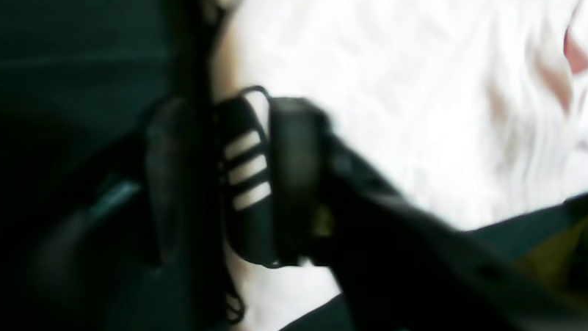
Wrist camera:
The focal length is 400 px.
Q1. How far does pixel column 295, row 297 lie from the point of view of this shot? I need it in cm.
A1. around 17.2 cm

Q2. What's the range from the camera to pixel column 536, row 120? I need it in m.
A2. around 0.279 m

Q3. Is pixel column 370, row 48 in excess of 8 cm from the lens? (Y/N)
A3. Y

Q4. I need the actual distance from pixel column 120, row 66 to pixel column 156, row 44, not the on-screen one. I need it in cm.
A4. around 1.5 cm

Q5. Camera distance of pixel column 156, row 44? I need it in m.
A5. around 0.133 m

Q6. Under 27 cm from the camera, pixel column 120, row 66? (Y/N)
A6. Y

